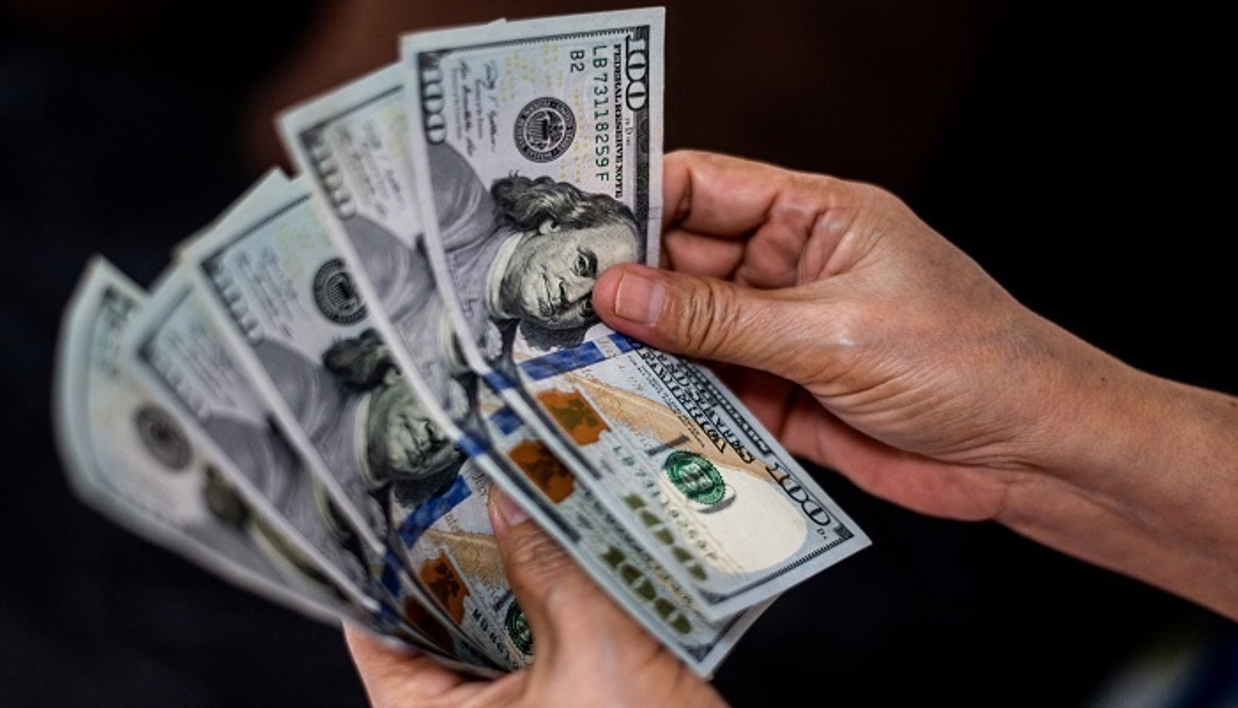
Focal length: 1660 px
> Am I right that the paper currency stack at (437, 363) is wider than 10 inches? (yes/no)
no
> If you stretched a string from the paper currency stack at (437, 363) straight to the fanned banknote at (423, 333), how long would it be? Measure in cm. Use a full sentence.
From the paper currency stack at (437, 363) to the fanned banknote at (423, 333) it is 0.8 centimeters.
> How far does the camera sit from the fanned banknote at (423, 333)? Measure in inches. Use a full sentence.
Along the camera's viewing axis, the fanned banknote at (423, 333) is 14.8 inches out.
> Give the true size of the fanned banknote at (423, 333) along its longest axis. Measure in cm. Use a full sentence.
Measured end to end, the fanned banknote at (423, 333) is approximately 15.2 centimeters.
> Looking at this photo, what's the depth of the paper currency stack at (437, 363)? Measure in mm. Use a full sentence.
Looking through the camera, the paper currency stack at (437, 363) is about 377 millimeters away.
